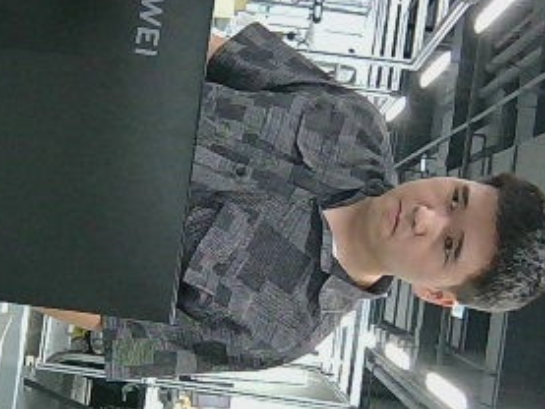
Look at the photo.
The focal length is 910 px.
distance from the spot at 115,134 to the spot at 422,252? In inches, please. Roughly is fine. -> About 18 inches apart.
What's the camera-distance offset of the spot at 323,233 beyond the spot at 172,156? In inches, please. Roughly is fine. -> Close to 15 inches.
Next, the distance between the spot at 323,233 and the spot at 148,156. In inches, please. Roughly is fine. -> Straight line: 17 inches.
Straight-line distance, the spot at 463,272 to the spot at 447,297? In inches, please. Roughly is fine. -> Looks like 2 inches.
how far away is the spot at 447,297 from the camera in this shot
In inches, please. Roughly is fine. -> 44 inches from the camera.
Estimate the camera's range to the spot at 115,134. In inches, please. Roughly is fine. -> The depth is 30 inches.
